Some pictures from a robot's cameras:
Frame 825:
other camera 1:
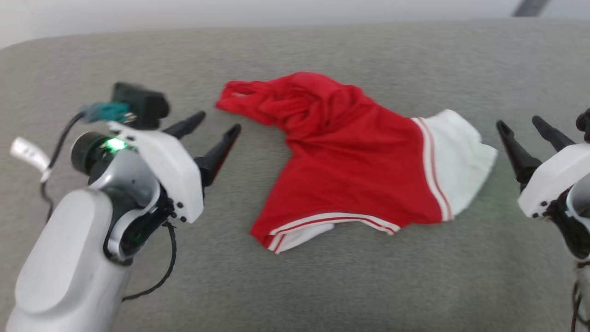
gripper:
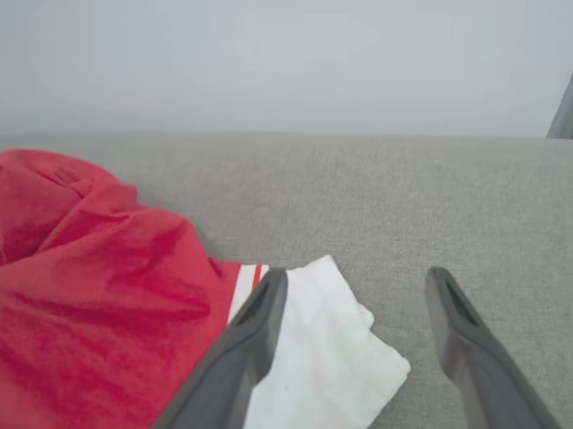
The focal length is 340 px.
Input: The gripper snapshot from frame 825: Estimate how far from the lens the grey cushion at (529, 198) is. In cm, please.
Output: 25.1 centimeters.
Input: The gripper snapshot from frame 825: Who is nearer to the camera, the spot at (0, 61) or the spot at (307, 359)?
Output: The spot at (307, 359).
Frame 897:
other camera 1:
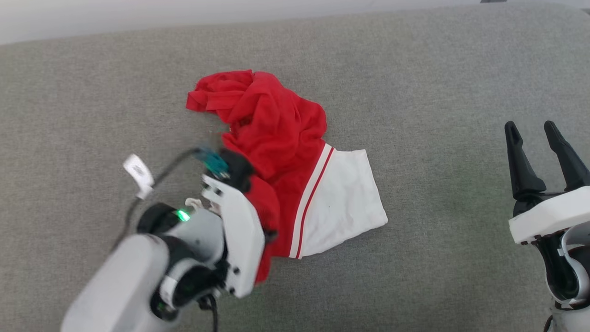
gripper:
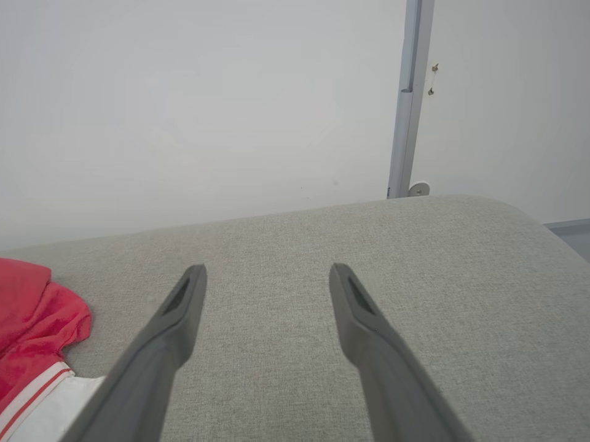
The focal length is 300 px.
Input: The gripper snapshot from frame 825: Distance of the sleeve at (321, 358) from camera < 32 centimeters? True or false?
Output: True.
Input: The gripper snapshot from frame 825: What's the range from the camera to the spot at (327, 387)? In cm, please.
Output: 19.4 centimeters.
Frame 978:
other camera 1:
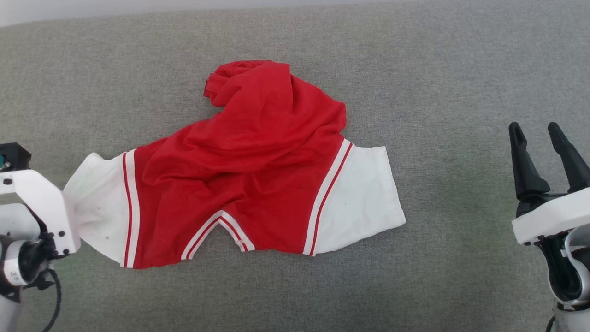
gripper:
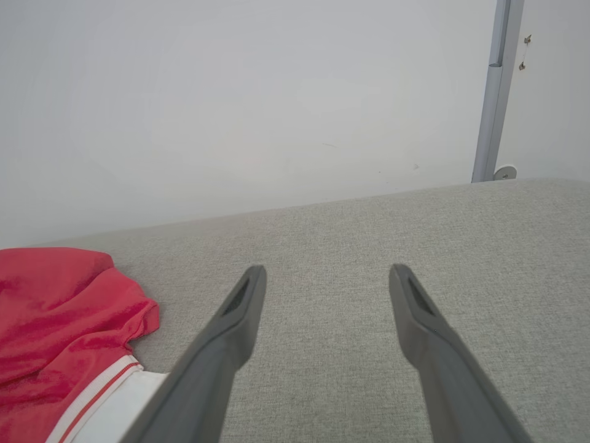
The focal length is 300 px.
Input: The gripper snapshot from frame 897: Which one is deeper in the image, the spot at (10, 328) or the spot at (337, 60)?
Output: The spot at (337, 60).
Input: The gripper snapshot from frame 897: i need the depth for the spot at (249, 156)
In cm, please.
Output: 53.9 centimeters.
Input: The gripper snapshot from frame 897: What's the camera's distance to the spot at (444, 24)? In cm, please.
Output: 51.6 centimeters.
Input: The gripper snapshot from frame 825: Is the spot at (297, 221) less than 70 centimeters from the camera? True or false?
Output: True.
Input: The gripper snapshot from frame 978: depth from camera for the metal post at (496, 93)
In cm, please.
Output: 48.8 centimeters.
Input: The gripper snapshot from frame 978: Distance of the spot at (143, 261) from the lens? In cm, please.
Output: 38.0 centimeters.
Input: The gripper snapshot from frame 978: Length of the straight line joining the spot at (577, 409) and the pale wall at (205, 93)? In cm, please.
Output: 54.3 centimeters.
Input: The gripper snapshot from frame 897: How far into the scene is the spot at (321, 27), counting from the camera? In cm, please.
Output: 44.9 centimeters.
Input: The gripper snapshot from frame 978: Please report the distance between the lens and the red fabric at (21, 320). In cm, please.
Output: 25.4 centimeters.
